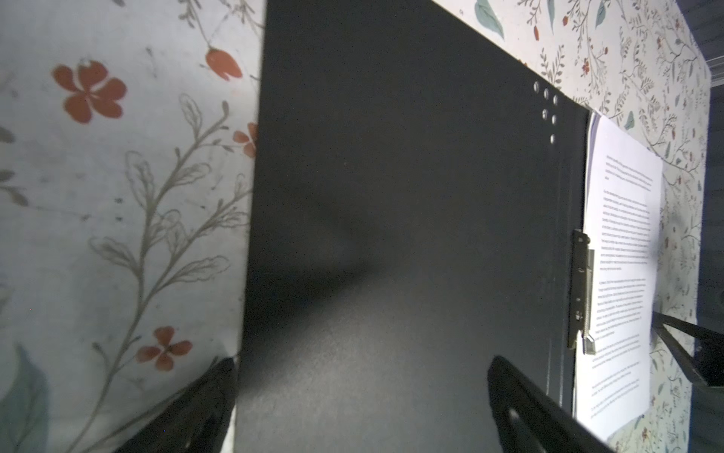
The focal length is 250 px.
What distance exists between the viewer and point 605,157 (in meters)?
0.256

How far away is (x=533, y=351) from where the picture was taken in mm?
192

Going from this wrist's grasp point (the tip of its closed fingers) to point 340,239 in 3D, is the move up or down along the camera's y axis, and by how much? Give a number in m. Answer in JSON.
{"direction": "up", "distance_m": 0.046}

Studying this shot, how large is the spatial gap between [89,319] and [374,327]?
10.0 cm

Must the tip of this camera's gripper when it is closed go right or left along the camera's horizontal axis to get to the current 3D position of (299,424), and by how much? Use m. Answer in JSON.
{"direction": "left", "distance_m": 0.025}

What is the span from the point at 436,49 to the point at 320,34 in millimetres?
69

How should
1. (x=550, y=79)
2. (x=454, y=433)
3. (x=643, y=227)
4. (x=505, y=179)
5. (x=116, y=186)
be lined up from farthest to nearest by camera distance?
(x=643, y=227)
(x=550, y=79)
(x=505, y=179)
(x=454, y=433)
(x=116, y=186)

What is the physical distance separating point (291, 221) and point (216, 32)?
2.64 inches

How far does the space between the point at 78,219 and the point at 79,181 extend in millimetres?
10

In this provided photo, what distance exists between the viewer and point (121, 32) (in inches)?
3.04

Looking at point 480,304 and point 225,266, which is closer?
point 225,266

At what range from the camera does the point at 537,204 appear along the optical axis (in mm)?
192

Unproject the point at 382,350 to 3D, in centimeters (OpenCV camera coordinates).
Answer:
(1.0, 5.6, 12.2)

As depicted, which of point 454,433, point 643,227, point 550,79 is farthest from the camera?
point 643,227

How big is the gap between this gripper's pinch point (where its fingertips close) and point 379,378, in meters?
0.034

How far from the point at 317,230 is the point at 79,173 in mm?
74

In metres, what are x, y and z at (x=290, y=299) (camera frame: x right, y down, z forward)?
(-0.029, 0.028, 0.103)

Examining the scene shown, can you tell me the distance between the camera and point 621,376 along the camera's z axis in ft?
0.963

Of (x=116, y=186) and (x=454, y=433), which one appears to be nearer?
(x=116, y=186)

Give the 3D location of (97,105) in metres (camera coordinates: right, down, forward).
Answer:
(-0.078, -0.033, 0.075)

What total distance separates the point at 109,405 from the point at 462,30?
222 mm

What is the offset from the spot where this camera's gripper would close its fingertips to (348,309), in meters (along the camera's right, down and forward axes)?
(-0.005, -0.016, 0.020)

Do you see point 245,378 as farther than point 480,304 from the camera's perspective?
No

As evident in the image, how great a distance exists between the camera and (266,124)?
9.6cm

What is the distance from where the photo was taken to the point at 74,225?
0.073 meters

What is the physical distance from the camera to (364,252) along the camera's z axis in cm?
11.9

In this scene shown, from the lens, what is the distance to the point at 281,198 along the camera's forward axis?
10.0 centimetres
